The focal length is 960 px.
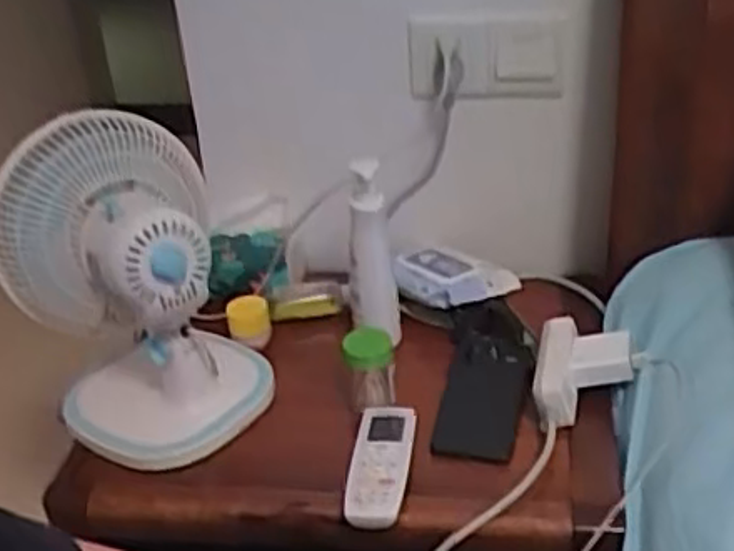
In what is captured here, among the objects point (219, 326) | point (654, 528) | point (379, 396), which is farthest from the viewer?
point (219, 326)

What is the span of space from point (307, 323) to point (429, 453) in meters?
0.240

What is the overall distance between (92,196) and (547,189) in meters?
0.526

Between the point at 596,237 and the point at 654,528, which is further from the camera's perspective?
the point at 596,237

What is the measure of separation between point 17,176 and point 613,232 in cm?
70.0

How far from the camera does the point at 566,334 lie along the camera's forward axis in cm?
93.1

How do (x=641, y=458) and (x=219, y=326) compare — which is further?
(x=219, y=326)

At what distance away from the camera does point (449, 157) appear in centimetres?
114.6

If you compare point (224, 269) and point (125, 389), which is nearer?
point (125, 389)

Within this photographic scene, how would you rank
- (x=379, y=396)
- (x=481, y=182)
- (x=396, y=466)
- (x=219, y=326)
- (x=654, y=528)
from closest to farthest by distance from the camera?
(x=654, y=528), (x=396, y=466), (x=379, y=396), (x=219, y=326), (x=481, y=182)

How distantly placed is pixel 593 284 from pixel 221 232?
0.427m

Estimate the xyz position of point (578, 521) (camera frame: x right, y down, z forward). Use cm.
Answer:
(18.0, 21.0, 80.7)

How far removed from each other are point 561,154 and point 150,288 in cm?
51.5

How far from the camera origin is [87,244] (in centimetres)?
86.7

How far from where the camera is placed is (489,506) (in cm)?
81.3

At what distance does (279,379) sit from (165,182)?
23.3 cm

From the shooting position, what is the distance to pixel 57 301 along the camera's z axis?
2.935 feet

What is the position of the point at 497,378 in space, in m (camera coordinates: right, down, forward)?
(0.133, 0.105, 0.968)

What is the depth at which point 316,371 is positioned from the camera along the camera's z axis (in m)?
0.984

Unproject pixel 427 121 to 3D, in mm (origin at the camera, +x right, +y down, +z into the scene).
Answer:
(69, -175, 1079)

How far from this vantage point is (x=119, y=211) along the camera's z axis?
84.6 cm

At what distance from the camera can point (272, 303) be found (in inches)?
42.74

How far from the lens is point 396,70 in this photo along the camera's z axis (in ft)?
3.358
